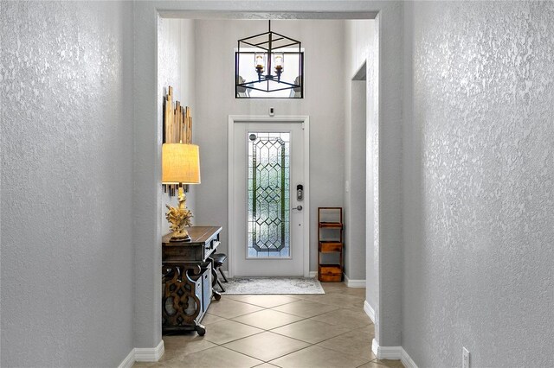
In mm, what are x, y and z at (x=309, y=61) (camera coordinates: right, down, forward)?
(419, -1581, 6246)

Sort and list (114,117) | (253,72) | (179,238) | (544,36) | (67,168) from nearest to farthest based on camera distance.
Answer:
(544,36)
(67,168)
(114,117)
(179,238)
(253,72)

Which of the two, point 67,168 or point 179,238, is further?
point 179,238

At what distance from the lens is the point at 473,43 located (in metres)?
2.11

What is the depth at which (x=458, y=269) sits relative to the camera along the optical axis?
88.7 inches

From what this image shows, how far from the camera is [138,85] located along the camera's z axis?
328 centimetres

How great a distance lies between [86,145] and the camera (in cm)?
240

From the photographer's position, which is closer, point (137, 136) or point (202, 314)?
point (137, 136)

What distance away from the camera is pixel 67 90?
7.09 feet

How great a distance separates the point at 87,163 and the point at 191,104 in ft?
11.9

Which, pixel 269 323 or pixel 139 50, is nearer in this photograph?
pixel 139 50

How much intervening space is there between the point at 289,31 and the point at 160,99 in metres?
3.33

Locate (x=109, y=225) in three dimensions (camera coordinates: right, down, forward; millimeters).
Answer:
(-954, 234, 2754)

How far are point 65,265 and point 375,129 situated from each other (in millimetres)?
2244

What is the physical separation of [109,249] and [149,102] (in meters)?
1.07

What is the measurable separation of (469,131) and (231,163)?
4.32 m

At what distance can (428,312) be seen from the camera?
106 inches

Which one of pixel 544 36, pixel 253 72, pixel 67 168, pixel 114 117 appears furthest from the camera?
pixel 253 72

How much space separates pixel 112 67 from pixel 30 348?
5.49ft

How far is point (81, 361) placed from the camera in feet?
7.59

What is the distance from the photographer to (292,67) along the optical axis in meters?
6.29

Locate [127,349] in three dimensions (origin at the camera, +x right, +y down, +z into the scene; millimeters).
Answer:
(-963, 1069, 3121)

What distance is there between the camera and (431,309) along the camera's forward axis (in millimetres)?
2639
